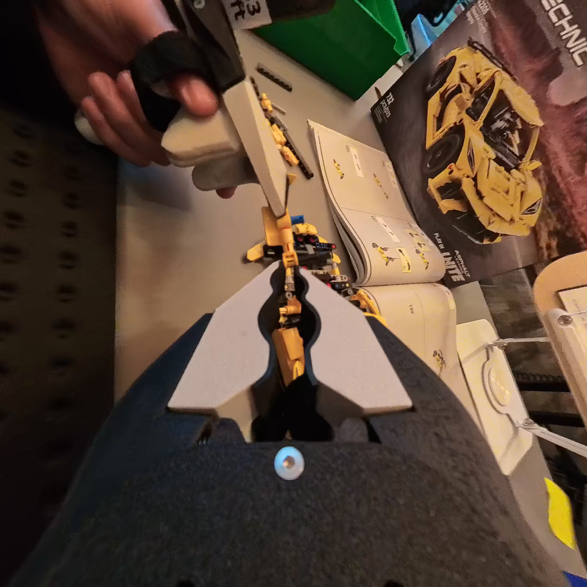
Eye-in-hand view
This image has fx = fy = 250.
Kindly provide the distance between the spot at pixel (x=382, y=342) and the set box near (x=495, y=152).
about 0.441m
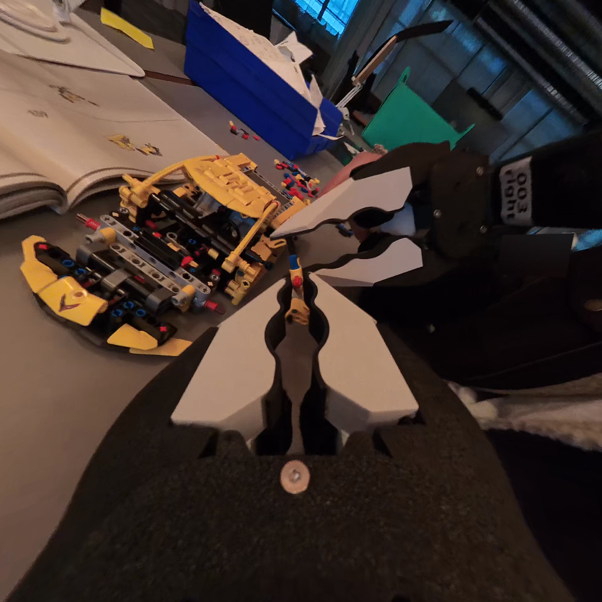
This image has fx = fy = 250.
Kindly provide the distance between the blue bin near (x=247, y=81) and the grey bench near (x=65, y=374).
about 0.540m
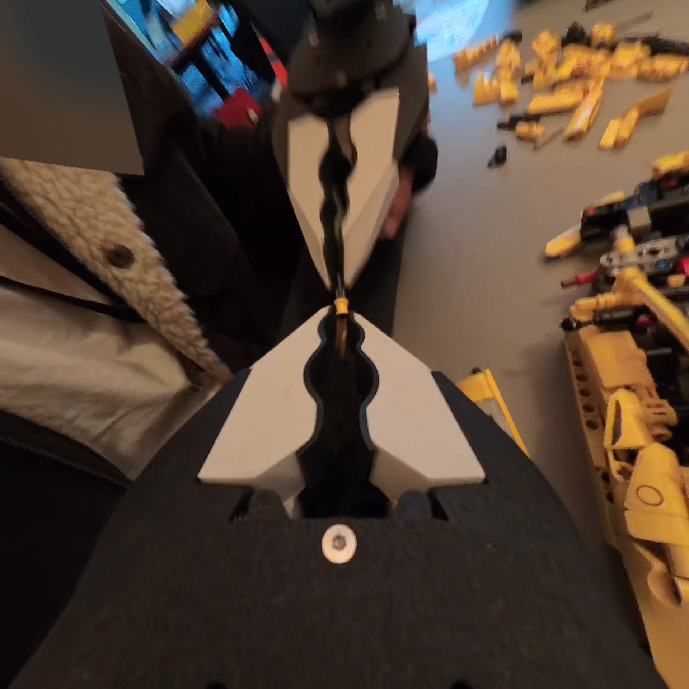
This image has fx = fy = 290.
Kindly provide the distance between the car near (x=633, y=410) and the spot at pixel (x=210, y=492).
about 0.146m
